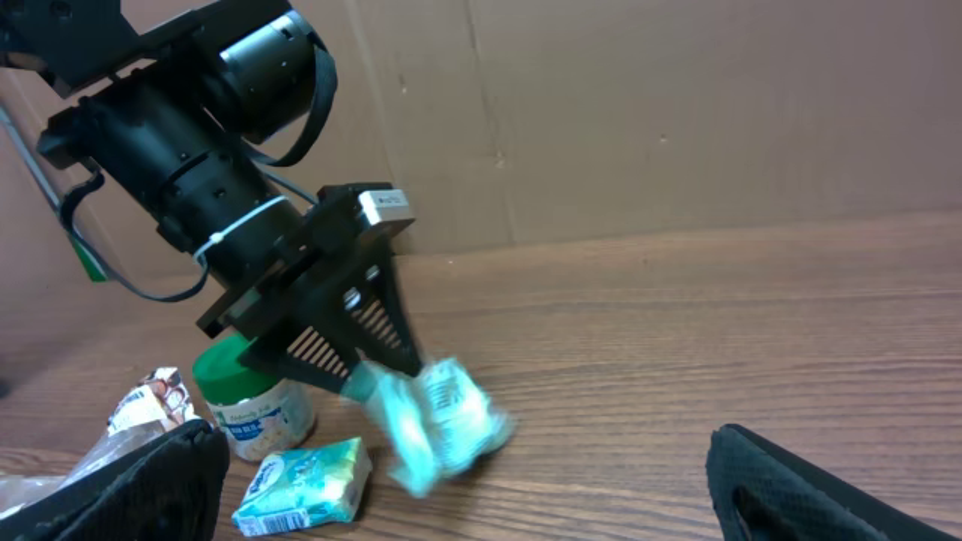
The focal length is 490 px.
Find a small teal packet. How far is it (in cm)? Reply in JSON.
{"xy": [305, 489], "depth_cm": 30.1}
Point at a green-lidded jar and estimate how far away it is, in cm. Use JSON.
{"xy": [262, 408], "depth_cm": 35.4}
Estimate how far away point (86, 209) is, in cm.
89.0
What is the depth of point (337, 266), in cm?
23.9
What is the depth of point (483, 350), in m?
0.449
